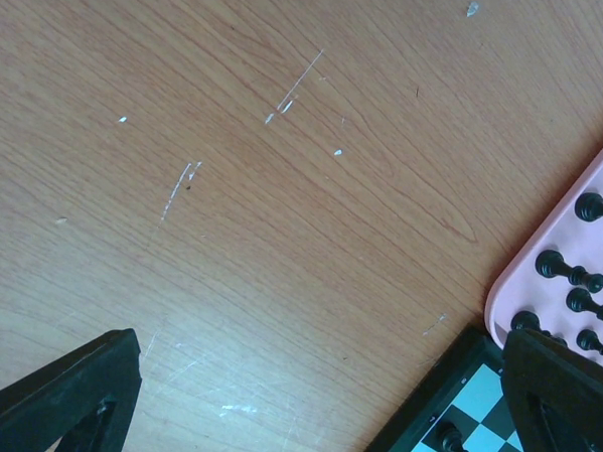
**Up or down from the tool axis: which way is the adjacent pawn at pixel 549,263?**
Down

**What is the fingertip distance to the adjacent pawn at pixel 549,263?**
About 8.4 inches

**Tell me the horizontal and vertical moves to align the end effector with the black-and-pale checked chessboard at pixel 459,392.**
3.5 inches right / 5.4 inches down

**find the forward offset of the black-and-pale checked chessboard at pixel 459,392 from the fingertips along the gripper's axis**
About 4.2 inches

